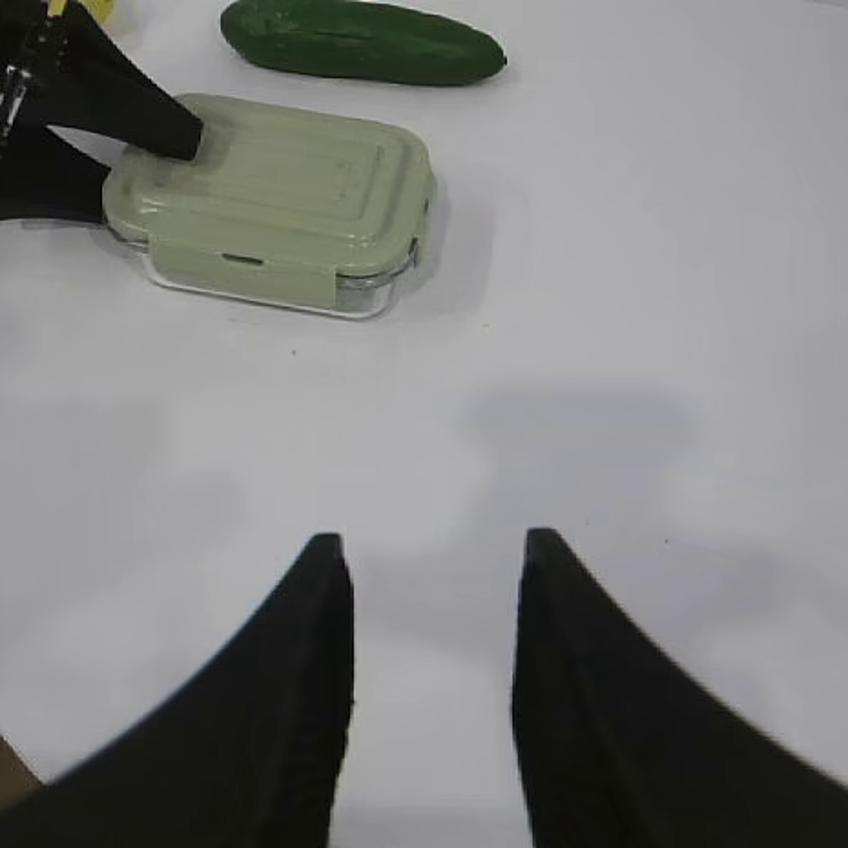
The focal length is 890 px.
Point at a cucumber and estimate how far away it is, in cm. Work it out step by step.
Pixel: (314, 37)
Edges: (220, 28), (502, 53)
Span in pixels = √((502 - 220)² + (53 - 28)²) = 283 px
Actual span ≈ 17.3 cm
Depth = focal length × actual span / span in pixels = 890 × 17.3 / 283 = 54.4 cm
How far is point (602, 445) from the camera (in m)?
0.414
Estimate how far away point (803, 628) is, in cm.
36.7
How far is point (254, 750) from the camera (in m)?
0.072
